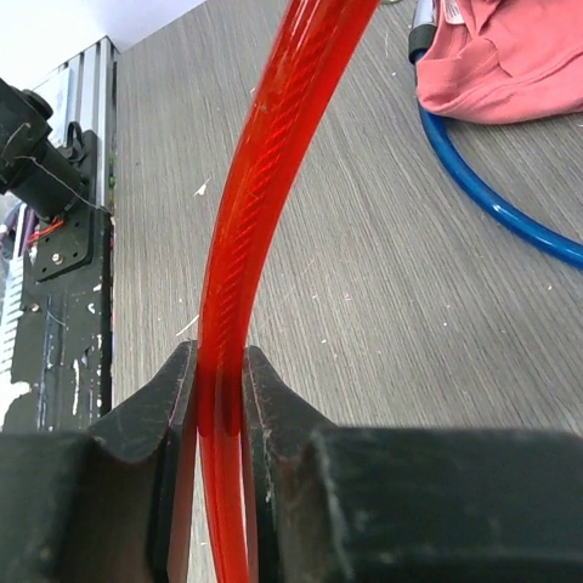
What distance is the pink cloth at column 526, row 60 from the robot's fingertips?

13.1 inches.

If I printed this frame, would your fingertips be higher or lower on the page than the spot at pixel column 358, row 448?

Higher.

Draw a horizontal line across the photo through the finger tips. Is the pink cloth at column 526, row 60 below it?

No.

